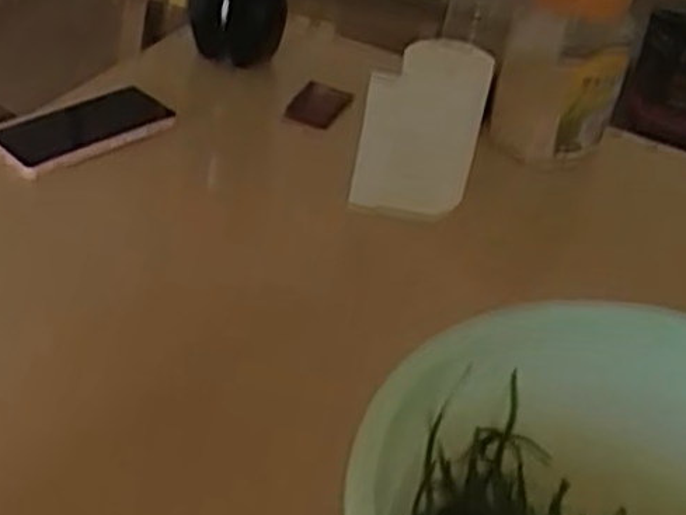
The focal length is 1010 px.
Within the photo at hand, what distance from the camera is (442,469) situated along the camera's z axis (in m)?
0.579

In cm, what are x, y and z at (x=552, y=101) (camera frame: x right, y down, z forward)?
(20.7, -15.4, 100.5)

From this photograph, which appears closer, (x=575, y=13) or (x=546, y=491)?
(x=546, y=491)

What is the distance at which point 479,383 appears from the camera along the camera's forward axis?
0.581 m

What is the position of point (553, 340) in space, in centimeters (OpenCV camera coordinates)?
(12.0, 4.7, 58.2)

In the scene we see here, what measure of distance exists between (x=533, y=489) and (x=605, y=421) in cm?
6.2

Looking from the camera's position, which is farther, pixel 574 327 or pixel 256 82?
pixel 256 82

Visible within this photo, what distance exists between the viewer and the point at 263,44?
1.084 metres

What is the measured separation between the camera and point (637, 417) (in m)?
0.608

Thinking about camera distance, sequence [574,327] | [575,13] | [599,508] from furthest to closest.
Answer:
1. [575,13]
2. [599,508]
3. [574,327]

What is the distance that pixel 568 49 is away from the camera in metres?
1.039

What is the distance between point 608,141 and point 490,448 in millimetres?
539

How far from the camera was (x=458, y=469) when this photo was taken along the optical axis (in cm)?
59.9

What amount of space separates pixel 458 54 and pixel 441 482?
0.400 metres

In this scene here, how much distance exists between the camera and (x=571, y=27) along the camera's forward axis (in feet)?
3.298

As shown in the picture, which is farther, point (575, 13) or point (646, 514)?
point (575, 13)

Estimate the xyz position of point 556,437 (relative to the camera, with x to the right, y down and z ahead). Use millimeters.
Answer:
(130, 110, 626)

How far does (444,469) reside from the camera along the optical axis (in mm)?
580

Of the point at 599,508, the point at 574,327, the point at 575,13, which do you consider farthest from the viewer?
the point at 575,13

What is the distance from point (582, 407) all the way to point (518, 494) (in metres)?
0.064

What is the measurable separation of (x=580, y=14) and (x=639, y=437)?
518 millimetres

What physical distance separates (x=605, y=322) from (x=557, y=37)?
0.512 m

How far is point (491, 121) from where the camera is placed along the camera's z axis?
1.030 meters
